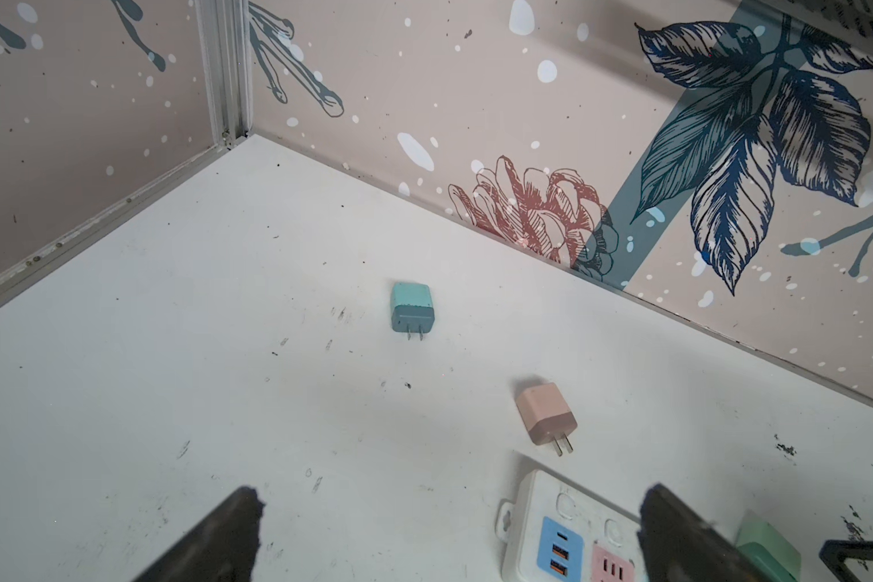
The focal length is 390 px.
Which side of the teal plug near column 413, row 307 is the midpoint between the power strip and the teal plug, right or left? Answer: right
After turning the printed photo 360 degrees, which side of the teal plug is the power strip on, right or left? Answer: right
